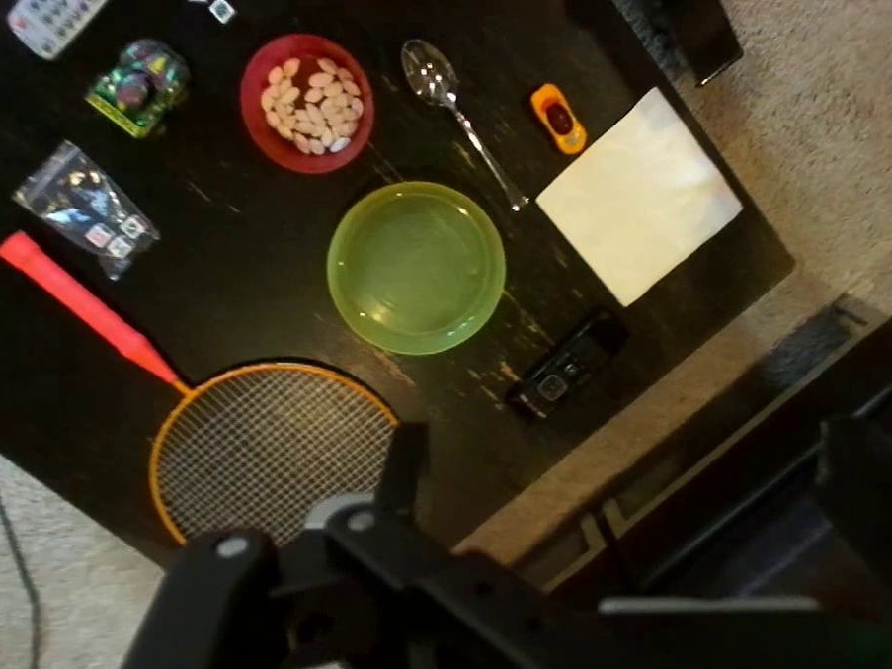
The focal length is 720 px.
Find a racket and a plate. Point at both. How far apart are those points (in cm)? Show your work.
Racket: pixel (274, 449), depth ≈ 83.8 cm
Plate: pixel (416, 268), depth ≈ 77.9 cm
Offset in the image plane ≈ 26.4 cm
Depth offset = 83.8 - 77.9 = 5.9 cm
Straight-line distance = √(offset in the image plane² + depth offset²) = √(26.4² + 5.9²) = 27.1 cm
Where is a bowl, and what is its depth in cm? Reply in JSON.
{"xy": [253, 114], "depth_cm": 70.1}
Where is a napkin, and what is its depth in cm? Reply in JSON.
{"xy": [642, 197], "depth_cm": 77.3}
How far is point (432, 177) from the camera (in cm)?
74.6
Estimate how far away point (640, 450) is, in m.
1.357
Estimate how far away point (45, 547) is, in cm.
130.5
